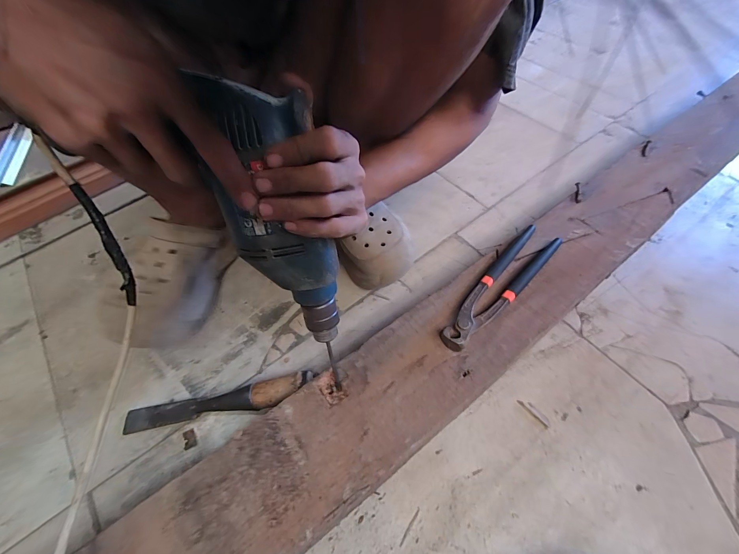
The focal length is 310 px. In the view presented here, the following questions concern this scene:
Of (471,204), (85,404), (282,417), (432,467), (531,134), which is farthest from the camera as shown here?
(531,134)

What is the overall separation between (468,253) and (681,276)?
0.33 meters

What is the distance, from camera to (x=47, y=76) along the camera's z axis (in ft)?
0.52

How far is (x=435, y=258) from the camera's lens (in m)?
0.53

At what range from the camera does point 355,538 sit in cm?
33.2

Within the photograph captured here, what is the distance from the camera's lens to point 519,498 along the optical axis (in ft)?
1.14

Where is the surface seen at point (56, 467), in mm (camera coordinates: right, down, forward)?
(-372, 227, 371)

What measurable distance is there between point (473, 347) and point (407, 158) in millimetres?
221

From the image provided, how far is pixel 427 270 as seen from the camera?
51.3 centimetres

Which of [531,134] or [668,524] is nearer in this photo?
[668,524]

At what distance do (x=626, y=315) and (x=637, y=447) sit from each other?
18.5 centimetres

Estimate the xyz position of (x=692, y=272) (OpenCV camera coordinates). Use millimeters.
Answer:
(519, -7, 501)

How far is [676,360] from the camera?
43.1cm

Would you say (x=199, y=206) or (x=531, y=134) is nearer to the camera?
(x=199, y=206)

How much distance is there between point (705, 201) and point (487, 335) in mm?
582

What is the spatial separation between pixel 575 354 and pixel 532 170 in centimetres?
39.6

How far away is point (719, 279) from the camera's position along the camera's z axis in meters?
0.49

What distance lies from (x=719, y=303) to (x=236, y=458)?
0.68 m

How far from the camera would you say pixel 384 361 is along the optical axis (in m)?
0.35

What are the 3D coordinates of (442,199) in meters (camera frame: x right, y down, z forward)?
(0.144, -0.153, 0.613)

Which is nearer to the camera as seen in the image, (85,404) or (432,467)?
(432,467)

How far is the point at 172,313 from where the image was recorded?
39.3 centimetres

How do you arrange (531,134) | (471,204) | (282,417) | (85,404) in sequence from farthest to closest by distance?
(531,134) → (471,204) → (85,404) → (282,417)
